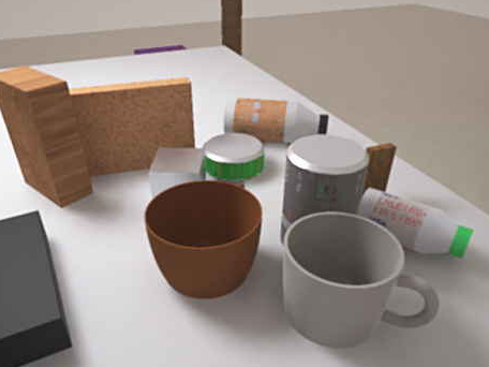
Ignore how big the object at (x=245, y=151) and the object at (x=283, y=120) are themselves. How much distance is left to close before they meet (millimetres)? Around 26 mm
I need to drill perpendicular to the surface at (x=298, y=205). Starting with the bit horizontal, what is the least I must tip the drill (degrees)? Around 0°
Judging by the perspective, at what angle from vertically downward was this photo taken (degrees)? Around 59°
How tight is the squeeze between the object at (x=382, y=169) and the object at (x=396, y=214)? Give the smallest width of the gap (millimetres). Around 24 mm
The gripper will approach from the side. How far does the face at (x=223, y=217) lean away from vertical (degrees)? Around 10°
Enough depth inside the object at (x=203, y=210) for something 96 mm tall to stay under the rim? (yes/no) No
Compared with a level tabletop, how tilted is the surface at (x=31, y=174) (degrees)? Around 90°
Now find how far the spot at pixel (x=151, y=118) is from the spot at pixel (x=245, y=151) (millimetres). Around 130 mm
